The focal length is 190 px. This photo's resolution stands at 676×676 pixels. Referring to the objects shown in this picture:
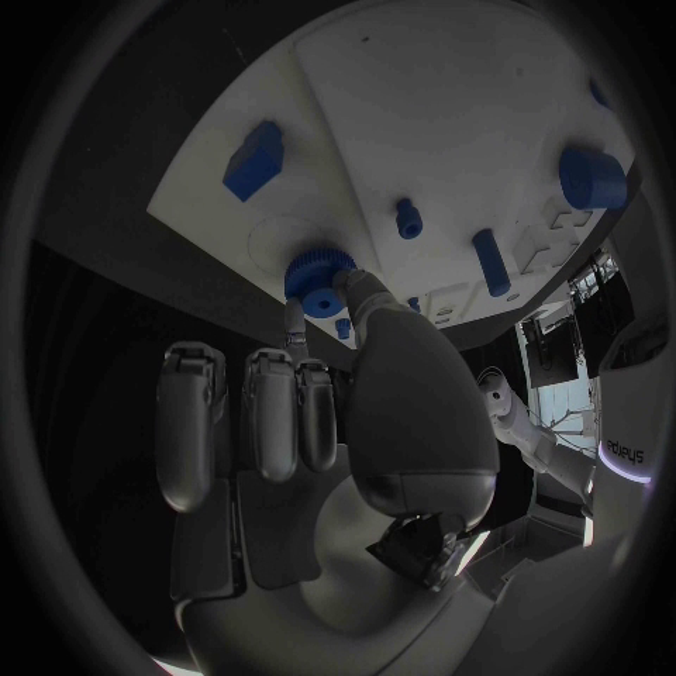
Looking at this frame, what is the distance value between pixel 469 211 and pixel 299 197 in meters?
0.10

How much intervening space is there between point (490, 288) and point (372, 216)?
88 mm

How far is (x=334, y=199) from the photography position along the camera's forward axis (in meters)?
0.10

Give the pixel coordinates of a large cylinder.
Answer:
[593, 176]

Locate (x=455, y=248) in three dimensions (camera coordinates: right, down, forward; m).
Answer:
(0.092, -0.054, 0.120)

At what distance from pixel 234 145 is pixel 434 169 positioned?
9.5cm

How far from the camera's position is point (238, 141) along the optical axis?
2.44 inches

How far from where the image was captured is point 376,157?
6.6 centimetres

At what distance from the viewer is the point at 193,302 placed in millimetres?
183

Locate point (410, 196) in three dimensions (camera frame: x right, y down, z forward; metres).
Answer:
(0.040, -0.059, 0.084)

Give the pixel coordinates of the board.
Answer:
[424,100]

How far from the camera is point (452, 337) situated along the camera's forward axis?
424mm

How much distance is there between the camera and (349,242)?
133 mm

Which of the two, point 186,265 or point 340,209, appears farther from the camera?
point 186,265

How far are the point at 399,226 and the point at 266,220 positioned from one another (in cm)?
7.9

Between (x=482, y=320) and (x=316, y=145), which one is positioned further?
(x=482, y=320)

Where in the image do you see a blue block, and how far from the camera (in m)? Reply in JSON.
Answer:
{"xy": [254, 157], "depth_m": 0.051}

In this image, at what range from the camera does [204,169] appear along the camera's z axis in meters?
0.07

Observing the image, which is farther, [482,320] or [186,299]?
[482,320]

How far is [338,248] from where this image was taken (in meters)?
0.14
